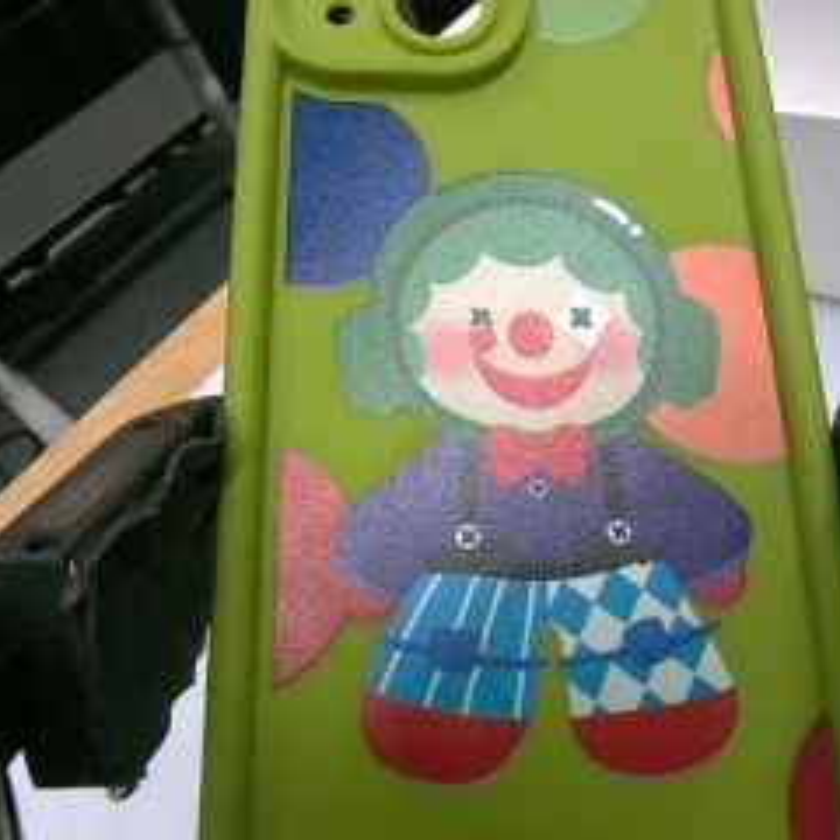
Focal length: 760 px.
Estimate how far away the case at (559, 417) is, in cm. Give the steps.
Real size: about 6.8 cm
Endpoints: (230, 420), (825, 416)
Apparent size = sqrt((825 - 230)^2 + (420 - 416)^2) = 595 px
Depth = focal length * real size / apparent size = 760 * 6.8 / 595 = 8.7 cm
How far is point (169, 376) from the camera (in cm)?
48.9
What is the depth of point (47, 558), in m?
0.061
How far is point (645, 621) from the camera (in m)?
0.082
